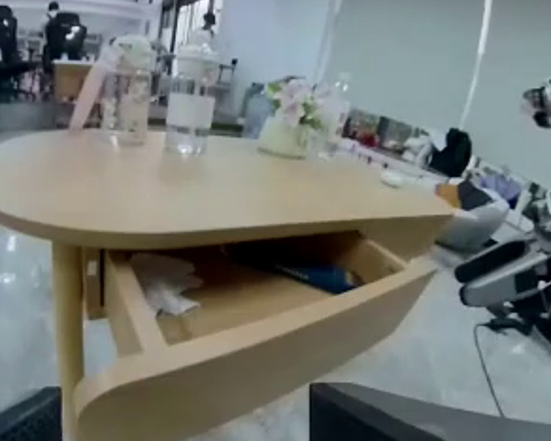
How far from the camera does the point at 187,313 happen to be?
0.270 metres

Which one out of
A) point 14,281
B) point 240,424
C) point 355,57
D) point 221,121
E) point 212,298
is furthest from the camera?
point 221,121

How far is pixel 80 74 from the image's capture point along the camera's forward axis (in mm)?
2359

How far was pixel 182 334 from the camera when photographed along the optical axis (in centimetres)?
24.3

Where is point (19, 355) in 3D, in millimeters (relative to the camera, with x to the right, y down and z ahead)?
(-535, 293, 409)

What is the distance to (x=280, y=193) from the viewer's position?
382mm

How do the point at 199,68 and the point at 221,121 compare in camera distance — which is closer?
the point at 199,68

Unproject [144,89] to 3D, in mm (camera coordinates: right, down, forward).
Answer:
(-209, -231, 433)

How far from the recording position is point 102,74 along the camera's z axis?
38.8cm

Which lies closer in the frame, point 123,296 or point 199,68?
point 123,296

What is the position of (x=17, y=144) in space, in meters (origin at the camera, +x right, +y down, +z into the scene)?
(-0.400, -0.140, 0.334)

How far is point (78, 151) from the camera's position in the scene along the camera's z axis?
0.354 m

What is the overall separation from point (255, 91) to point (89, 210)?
3.661 m

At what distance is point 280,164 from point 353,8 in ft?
12.123

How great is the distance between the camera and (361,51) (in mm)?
3240

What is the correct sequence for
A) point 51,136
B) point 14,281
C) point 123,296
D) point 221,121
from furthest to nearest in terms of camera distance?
point 221,121 → point 14,281 → point 51,136 → point 123,296

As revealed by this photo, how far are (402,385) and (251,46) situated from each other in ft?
14.881

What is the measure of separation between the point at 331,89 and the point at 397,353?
0.769 metres

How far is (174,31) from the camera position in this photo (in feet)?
18.435

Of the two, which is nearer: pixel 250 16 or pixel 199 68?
pixel 199 68

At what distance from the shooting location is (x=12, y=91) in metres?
2.517

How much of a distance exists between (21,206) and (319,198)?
352 mm

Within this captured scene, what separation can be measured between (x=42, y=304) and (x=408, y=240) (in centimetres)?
86.6
